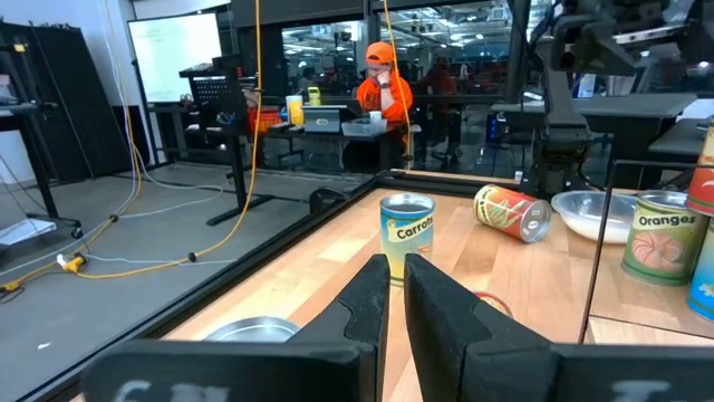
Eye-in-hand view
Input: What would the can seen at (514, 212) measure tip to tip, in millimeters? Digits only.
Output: 119
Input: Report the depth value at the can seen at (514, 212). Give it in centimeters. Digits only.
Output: 54.6
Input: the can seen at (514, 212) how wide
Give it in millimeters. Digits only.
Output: 66
